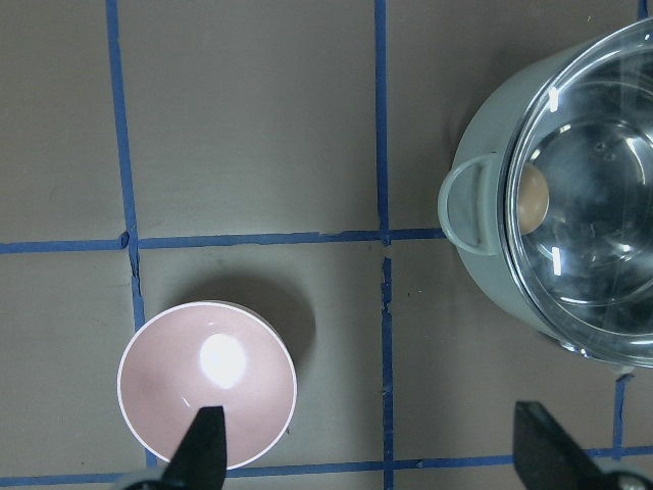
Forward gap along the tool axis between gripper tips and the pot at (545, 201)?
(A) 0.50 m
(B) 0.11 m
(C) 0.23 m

(C)

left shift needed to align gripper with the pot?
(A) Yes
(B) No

(B)

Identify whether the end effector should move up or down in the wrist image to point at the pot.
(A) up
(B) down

(A)

